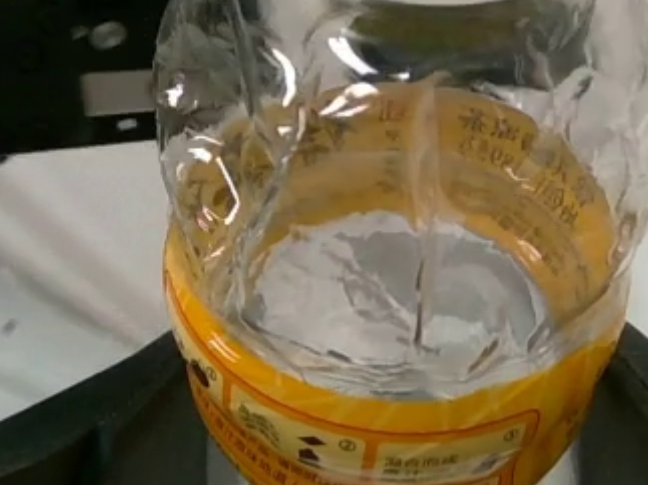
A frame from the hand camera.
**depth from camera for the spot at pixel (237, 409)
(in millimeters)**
97 mm.

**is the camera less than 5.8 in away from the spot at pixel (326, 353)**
Yes.

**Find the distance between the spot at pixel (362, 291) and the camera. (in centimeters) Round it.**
9 cm.

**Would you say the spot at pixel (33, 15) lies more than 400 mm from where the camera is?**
No.

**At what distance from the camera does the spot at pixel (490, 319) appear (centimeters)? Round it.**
9 cm.

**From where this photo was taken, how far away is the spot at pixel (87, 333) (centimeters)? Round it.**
78 cm.

